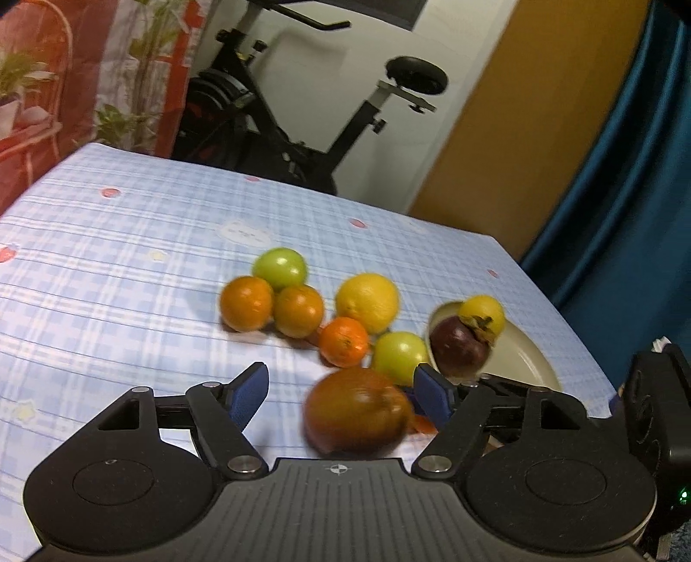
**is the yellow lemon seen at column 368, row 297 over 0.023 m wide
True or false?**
True.

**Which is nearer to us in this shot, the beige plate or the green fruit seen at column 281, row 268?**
The green fruit.

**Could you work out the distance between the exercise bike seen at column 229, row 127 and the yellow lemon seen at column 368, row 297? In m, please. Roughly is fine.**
1.00 m.

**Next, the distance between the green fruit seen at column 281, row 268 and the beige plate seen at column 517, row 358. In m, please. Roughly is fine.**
0.28 m.

